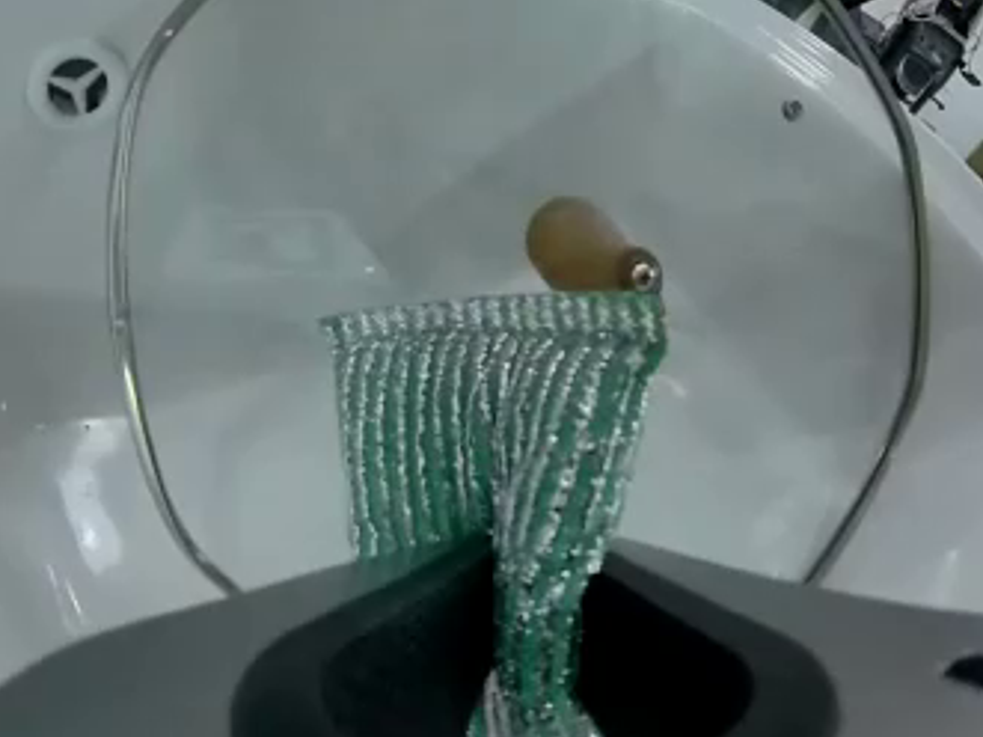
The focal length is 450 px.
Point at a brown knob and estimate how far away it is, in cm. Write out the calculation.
Position in the image: (586, 245)
Edges: (527, 245), (639, 245)
Span in pixels = 639 - 527 = 112 px
Real span ≈ 4.3 cm
Distance from the camera = focal length * real span / span in pixels = 450 * 4.3 / 112 = 17.3 cm
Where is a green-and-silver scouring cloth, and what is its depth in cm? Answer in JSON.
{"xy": [503, 417], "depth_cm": 8.6}
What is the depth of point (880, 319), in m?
0.198
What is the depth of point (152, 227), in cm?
11.9
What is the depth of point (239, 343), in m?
0.161
